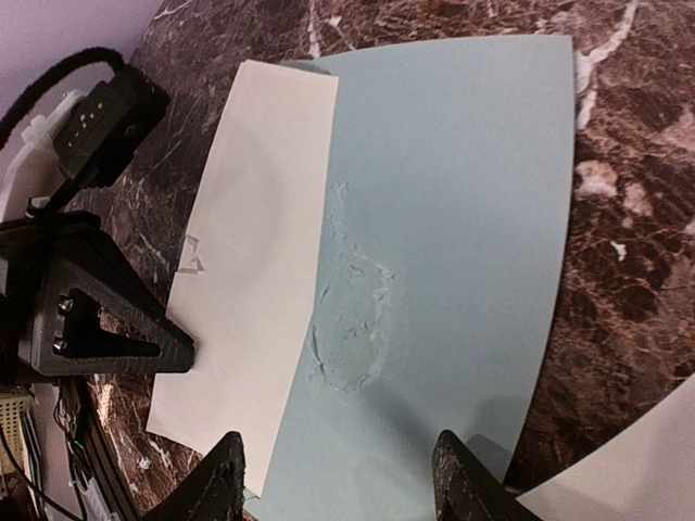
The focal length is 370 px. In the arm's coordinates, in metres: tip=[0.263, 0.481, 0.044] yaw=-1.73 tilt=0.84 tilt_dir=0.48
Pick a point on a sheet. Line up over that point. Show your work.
Sheet: pixel (244, 281)
Going straight down, the gripper lands at: (387, 428)
Offset right in the picture ≈ -0.066 m
Offset up in the picture ≈ 0.056 m
Picture right, in the arm's axes = (cos(yaw), sin(yaw)) = (cos(-1.73), sin(-1.73)) = (-0.159, -0.987)
Picture up, in the arm's axes = (-sin(yaw), cos(yaw)) = (0.987, -0.159)
Move = offset right * picture right + offset up * picture up = -0.066 * (-0.159, -0.987) + 0.056 * (0.987, -0.159) = (0.066, 0.056) m
New position = tip + move = (0.263, 0.481) + (0.066, 0.056) = (0.329, 0.537) m
Distance to move = sqrt(0.066^2 + 0.056^2) = 0.087 m
Lined up before moving (within 0.02 m)? 0.087 >= 0.02, so no
